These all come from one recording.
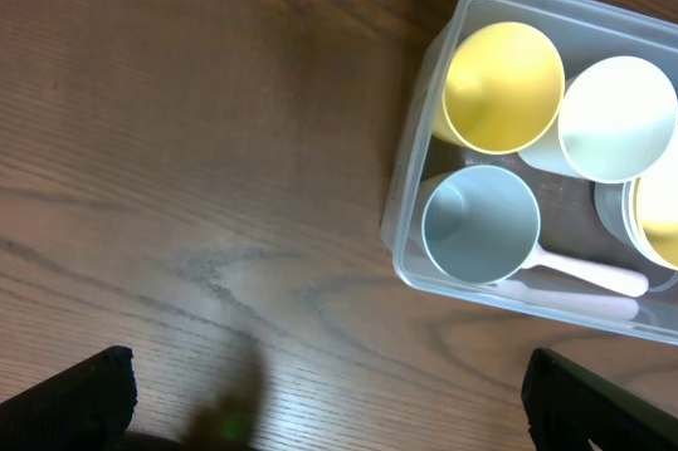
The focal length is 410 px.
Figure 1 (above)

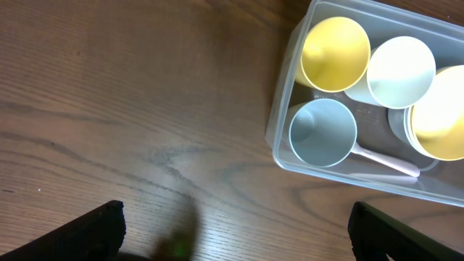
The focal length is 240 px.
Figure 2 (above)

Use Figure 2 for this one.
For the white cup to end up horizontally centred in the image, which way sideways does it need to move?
left

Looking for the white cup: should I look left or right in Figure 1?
right

